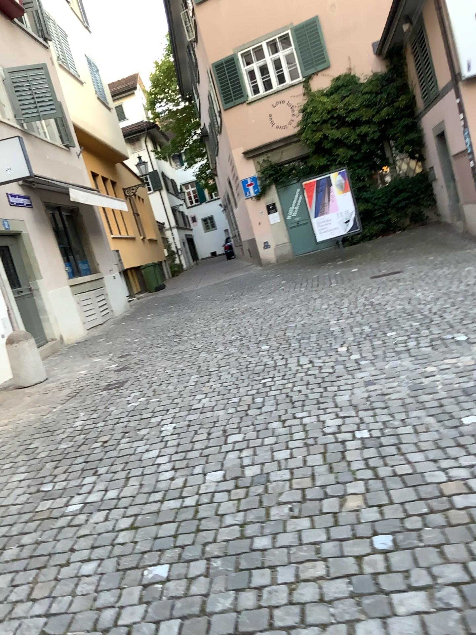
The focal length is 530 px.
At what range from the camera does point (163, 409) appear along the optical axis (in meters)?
4.34

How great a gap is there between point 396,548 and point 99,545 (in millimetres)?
1393

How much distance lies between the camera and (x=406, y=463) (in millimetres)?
2654

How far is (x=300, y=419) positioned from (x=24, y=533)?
1.76 meters

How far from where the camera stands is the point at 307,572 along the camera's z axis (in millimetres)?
2021

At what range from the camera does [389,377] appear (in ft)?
12.9

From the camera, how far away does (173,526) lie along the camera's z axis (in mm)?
2568

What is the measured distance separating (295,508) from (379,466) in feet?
1.69

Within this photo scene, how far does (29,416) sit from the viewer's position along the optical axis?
4.89 m

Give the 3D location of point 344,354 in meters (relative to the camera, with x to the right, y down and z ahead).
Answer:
(0.96, 0.39, 4.68)

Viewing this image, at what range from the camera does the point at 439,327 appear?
479cm

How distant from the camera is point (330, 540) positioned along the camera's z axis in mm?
2184

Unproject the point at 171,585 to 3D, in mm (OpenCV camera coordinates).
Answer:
(-266, 1113, 2143)

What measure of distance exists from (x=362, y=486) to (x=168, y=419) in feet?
6.26

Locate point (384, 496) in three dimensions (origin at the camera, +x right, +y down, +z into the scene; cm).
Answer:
(67, 85, 241)

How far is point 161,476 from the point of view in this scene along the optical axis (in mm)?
3131

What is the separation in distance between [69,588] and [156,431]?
1.64 m
